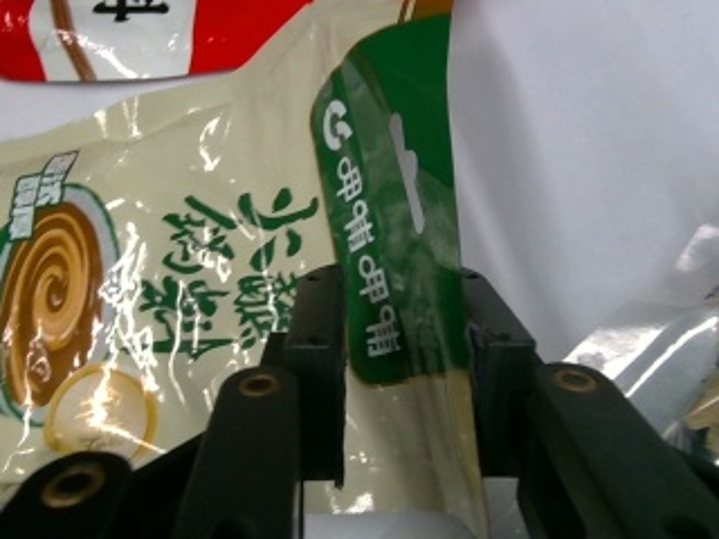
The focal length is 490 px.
[INFO] camera-to-glossy cream pouch at pixel (x=210, y=279) distance: 134 mm.
[INFO] d(the glossy cream pouch at pixel (x=210, y=279), the surface at (x=470, y=88)): 91 mm.
[INFO] the surface at (x=295, y=79) camera range: 146 mm.
[INFO] closer one (the surface at (x=459, y=387), the surface at (x=147, y=385)): The surface at (x=459, y=387).
[INFO] est. distance the surface at (x=55, y=369) to the surface at (x=268, y=183): 77 mm.
[INFO] range to the surface at (x=470, y=88): 139 mm.
